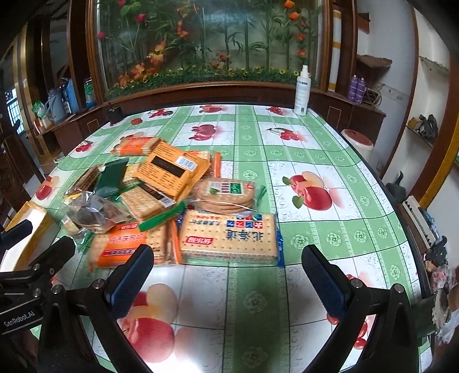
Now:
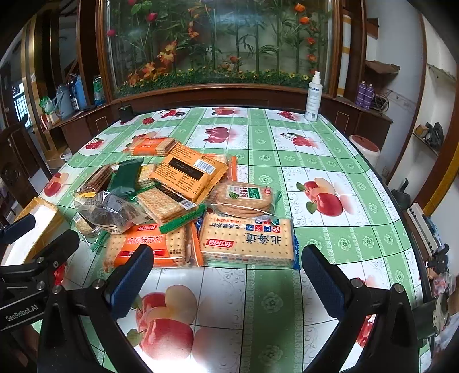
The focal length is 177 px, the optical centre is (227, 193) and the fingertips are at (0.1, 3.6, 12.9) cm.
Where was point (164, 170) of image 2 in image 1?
[147, 169]
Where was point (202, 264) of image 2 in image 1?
[182, 262]
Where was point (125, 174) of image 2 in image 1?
[110, 174]
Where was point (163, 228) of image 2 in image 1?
[142, 226]
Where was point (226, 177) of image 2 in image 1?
[209, 173]
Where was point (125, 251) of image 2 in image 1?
[108, 250]
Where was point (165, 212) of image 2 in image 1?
[144, 210]
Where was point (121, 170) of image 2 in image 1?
[107, 171]
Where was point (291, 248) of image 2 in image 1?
[274, 244]
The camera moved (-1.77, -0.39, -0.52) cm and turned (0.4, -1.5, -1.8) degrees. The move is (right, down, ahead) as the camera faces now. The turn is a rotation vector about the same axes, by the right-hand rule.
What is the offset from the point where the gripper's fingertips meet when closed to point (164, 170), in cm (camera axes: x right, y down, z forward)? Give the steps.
Match in image 1: (147, 169)
Lens distortion: too large to triangulate
Depth by eye ≈ 24.7 cm
Right of the camera ≈ -9.2 cm
Down from the camera ≈ -3.4 cm
Offset = (right, down, depth) - fingertips = (-9.2, -3.4, 24.7) - (0.1, 3.6, 12.9) = (-9.3, -7.0, 11.8) cm
Between the fingers? no
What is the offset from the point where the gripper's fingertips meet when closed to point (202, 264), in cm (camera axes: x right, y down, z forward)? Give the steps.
Match in image 1: (182, 262)
Lens distortion: too large to triangulate
Depth by eye ≈ 16.2 cm
Right of the camera ≈ -2.5 cm
Down from the camera ≈ 6.9 cm
Offset = (right, down, depth) - fingertips = (-2.5, 6.9, 16.2) - (0.1, 3.6, 12.9) = (-2.6, 3.3, 3.3) cm
Between the fingers? no
